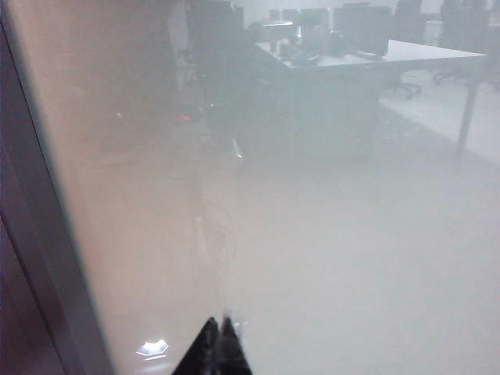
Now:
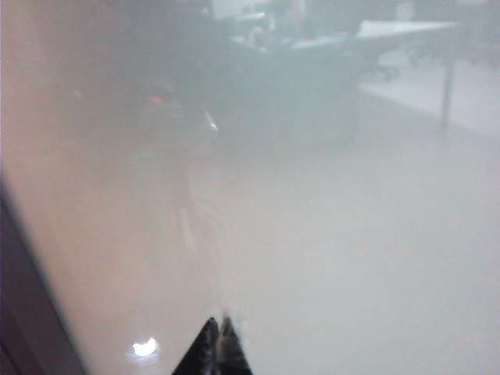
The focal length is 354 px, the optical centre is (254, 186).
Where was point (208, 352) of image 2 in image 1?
on the gripper
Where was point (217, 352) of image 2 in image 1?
on the gripper
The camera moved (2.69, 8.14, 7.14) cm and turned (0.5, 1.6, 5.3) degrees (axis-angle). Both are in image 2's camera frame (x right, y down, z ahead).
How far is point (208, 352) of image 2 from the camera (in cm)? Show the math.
Same point in image 1: it moves with the camera, so can't triangulate
Depth by eye ≈ 8.3 cm
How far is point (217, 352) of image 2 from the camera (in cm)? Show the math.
Same point in image 1: it moves with the camera, so can't triangulate
Depth by eye ≈ 8.4 cm
